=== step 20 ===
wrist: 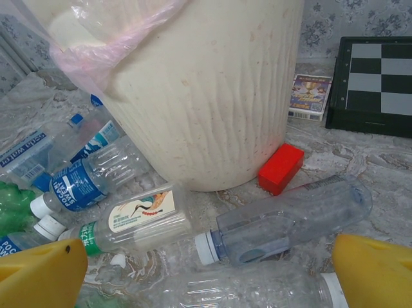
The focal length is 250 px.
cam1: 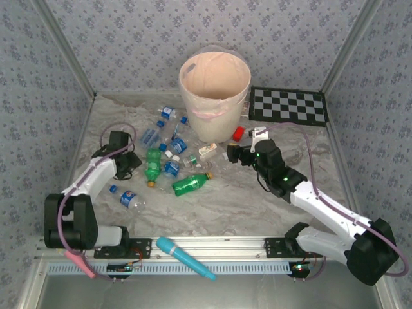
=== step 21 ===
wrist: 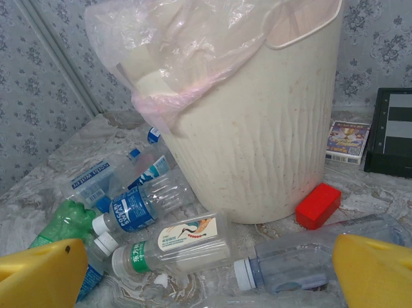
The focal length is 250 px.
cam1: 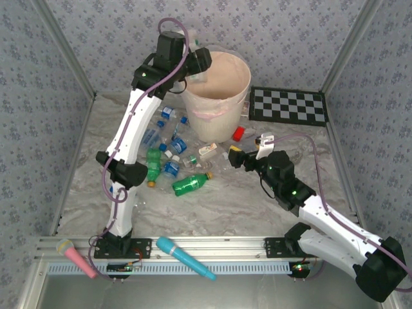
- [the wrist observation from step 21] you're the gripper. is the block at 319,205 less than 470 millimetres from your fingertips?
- yes
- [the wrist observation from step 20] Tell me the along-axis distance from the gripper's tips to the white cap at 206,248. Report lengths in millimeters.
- approx. 118 millimetres
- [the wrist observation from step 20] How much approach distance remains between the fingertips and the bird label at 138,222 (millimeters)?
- approx. 141 millimetres
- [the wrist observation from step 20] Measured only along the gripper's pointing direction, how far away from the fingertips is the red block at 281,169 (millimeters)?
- approx. 199 millimetres
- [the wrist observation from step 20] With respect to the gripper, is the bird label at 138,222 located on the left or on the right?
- left
